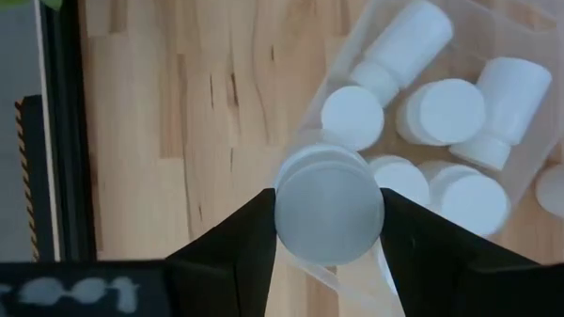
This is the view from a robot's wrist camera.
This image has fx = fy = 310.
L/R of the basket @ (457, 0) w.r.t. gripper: Right.
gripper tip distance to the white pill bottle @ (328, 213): 1.3cm.
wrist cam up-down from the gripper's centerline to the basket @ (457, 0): Up: 8.5cm.
